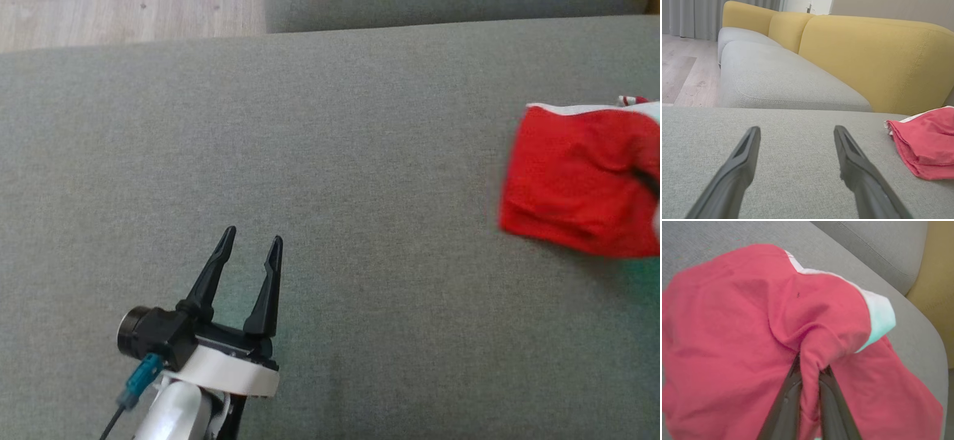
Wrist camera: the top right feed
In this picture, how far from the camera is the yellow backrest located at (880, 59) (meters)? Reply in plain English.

The yellow backrest located at (880, 59) has a depth from the camera of 0.825 meters.

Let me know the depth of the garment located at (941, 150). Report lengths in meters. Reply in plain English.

Looking through the camera, the garment located at (941, 150) is about 0.306 meters away.

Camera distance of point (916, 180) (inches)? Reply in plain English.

Point (916, 180) has a depth from the camera of 11.1 inches.

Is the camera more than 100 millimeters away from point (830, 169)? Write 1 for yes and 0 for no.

1

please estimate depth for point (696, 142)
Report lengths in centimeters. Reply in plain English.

The range from the camera to point (696, 142) is 24.0 centimeters.

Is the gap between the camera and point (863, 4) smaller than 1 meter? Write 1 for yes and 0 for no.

0

